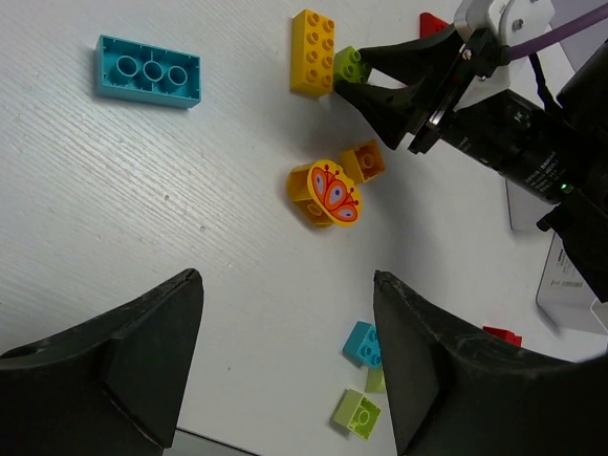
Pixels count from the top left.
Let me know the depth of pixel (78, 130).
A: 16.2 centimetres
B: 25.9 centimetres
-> B: 25.9 centimetres
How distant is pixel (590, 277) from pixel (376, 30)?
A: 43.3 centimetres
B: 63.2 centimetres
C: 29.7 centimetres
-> C: 29.7 centimetres
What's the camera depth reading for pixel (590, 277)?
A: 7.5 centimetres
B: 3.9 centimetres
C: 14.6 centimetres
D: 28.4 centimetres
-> D: 28.4 centimetres
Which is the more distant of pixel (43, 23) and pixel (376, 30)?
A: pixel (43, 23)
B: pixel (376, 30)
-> B: pixel (376, 30)
